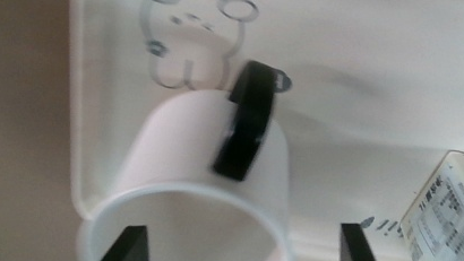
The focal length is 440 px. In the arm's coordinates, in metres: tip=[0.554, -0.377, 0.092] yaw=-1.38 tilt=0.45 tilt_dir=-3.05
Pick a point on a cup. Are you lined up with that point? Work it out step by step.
Cup: at (203, 179)
Where the gripper would land: (250, 199)
Gap right in the picture ≈ -0.020 m
Gap up in the picture ≈ 0.009 m
Picture right, in the arm's axes = (cos(yaw), sin(yaw)) = (cos(-1.38), sin(-1.38)) = (0.190, -0.982)
Picture up, in the arm's axes = (-sin(yaw), cos(yaw)) = (0.982, 0.190)
Move = gap right * picture right + gap up * picture up = -0.020 * (0.190, -0.982) + 0.009 * (0.982, 0.190) = (0.005, 0.021) m
Goal = tip + move = (0.554, -0.377) + (0.005, 0.021) = (0.559, -0.356) m
Length of the move = sqrt(0.005^2 + 0.021^2) = 0.022 m
Lined up (within 0.02 m)? 0.022 >= 0.02, so no
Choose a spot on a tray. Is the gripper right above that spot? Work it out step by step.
Tray: at (403, 67)
Where the gripper would land: (250, 199)
Gap right in the picture ≈ 0.079 m
Gap up in the picture ≈ 0.017 m
Picture right, in the arm's axes = (cos(yaw), sin(yaw)) = (cos(-1.38), sin(-1.38)) = (0.190, -0.982)
Picture up, in the arm's axes = (-sin(yaw), cos(yaw)) = (0.982, 0.190)
Move = gap right * picture right + gap up * picture up = 0.079 * (0.190, -0.982) + 0.017 * (0.982, 0.190) = (0.032, -0.074) m
Goal = tip + move = (0.554, -0.377) + (0.032, -0.074) = (0.586, -0.451) m
Length of the move = sqrt(0.032^2 + (-0.074)^2) = 0.081 m
Lined up (within 0.02 m)? 0.081 >= 0.02, so no
